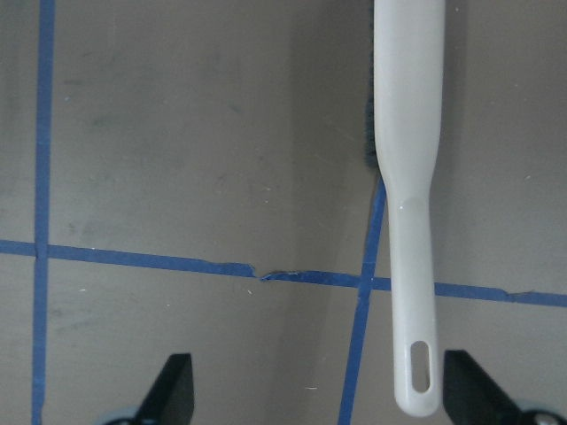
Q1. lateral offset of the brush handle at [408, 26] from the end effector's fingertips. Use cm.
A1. Right by 5.6 cm

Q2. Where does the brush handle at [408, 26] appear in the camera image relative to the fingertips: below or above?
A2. Above

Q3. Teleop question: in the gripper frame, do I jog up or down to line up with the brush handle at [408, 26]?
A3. Up

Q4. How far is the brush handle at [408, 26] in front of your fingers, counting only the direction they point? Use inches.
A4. 3.2 in

